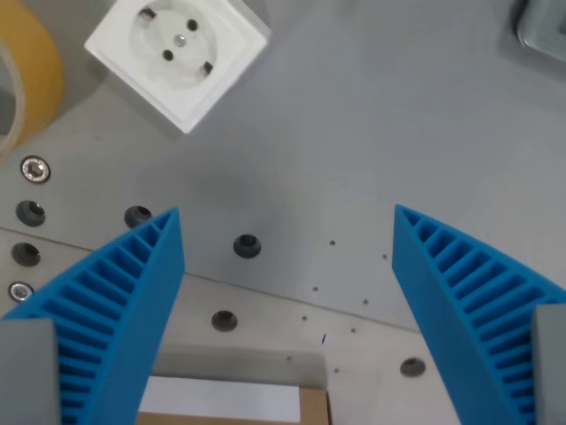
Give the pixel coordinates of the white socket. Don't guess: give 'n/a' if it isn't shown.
(179, 53)
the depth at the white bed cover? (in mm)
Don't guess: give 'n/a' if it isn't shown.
n/a
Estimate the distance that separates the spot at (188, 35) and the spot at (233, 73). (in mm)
30 millimeters or so.
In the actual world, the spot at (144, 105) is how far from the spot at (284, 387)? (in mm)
The distance is about 219 millimeters.
